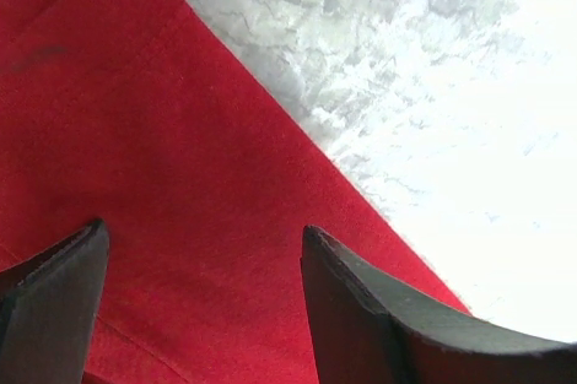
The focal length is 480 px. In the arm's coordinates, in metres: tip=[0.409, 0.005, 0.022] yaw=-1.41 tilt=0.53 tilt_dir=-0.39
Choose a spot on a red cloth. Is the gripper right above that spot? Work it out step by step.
Red cloth: at (81, 99)
Going straight down, the gripper lands at: (196, 223)
Gap right in the image: about -0.032 m
Gap up in the image: about 0.043 m
Image right, in the arm's axes = (cos(yaw), sin(yaw)) = (cos(-1.41), sin(-1.41)) = (0.160, -0.987)
Image up, in the arm's axes = (-sin(yaw), cos(yaw)) = (0.987, 0.160)
Move = gap right * image right + gap up * image up = -0.032 * (0.160, -0.987) + 0.043 * (0.987, 0.160) = (0.037, 0.038) m
Target = tip + move = (0.409, 0.005) + (0.037, 0.038) = (0.446, 0.043) m
Length of the move = sqrt(0.037^2 + 0.038^2) = 0.053 m
Lined up (within 0.02 m)? 0.053 >= 0.02, so no
